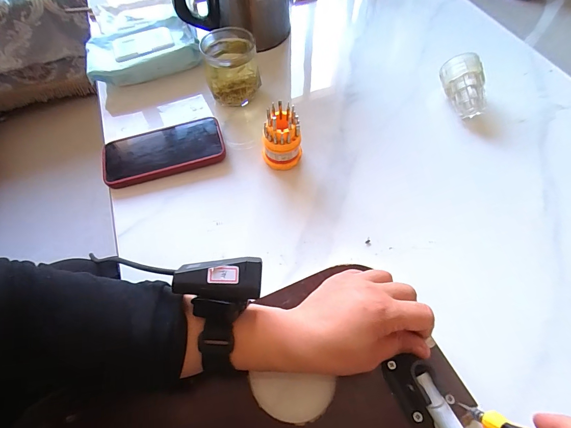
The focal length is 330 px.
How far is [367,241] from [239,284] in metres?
0.181

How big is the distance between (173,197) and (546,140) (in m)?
0.501

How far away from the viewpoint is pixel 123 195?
1.364 feet

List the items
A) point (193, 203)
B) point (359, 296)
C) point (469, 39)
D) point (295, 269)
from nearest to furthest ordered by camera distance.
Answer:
point (359, 296) → point (295, 269) → point (193, 203) → point (469, 39)

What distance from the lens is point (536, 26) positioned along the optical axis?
1688 millimetres

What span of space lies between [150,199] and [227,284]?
8.79 inches

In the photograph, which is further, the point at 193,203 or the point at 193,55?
the point at 193,55

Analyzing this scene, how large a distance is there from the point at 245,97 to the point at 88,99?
1.011 metres

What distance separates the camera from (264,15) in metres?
0.548

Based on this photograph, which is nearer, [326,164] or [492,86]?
[326,164]

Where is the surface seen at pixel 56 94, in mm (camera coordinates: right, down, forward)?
(-829, -431, 1127)

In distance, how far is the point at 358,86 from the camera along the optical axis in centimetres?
50.6

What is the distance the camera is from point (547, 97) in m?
0.499

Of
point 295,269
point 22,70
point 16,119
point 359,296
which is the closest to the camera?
point 359,296

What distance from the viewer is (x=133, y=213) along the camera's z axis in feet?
1.317

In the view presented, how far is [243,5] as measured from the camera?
0.523 m

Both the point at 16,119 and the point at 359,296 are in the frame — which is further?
the point at 16,119

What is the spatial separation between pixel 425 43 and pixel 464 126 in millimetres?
181

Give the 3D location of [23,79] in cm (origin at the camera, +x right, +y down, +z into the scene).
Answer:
(-88.2, -45.1, 103.9)

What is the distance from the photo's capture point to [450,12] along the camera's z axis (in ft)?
1.994

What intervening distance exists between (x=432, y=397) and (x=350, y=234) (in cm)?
17.3

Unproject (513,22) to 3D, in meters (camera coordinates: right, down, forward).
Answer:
(1.119, -0.945, 1.681)

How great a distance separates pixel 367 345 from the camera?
0.856ft
